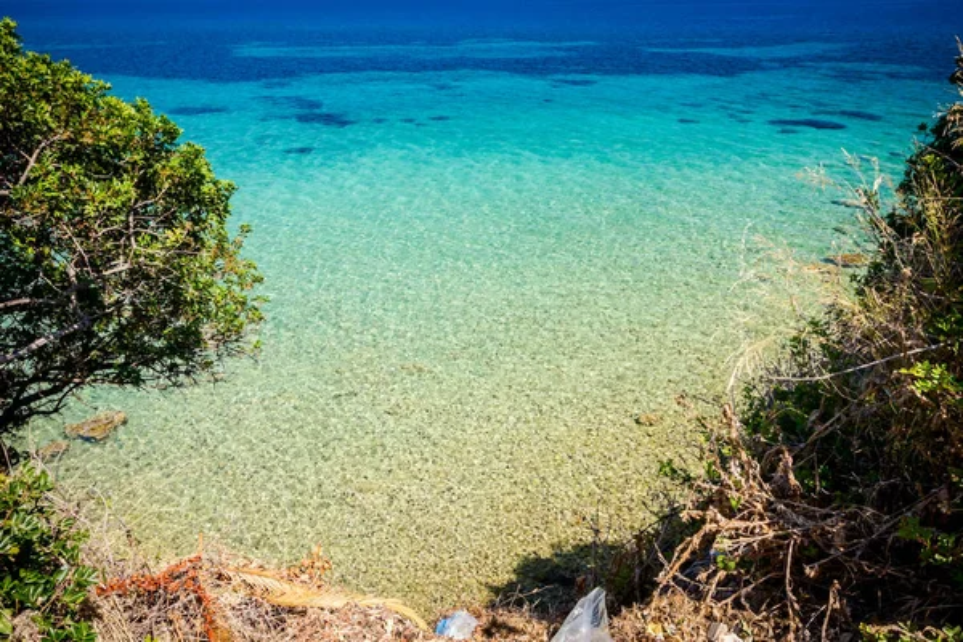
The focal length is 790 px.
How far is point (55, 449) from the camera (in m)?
7.41
